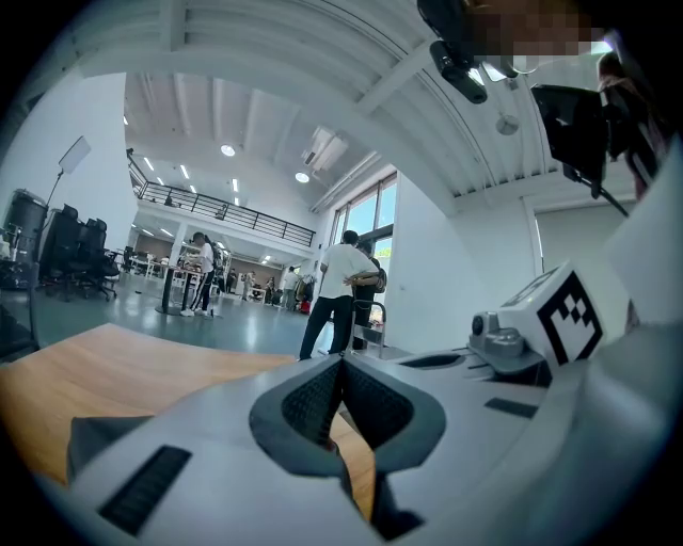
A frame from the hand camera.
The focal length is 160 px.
What's the range from the camera to the spot at pixel (376, 238) in meters? Round it.
Answer: roughly 4.2m
Tell me how far into the scene the spot at pixel (437, 210) sits, measured from the camera. [meters] Round it.
Answer: roughly 2.5m
Can you measure the spot at pixel (376, 238) to the spot at pixel (410, 282) in meters? Round it.
Answer: roughly 1.9m
Report the depth value at the spot at pixel (359, 266). [meters] Round it.
Answer: roughly 1.8m
Could you tell me how far apart the spot at pixel (412, 335) and the spot at pixel (377, 132) really are in meters? Round it.
Answer: roughly 2.8m
How far into the scene is the spot at pixel (457, 255), counting from the camera in meters? Round it.
Answer: roughly 2.1m
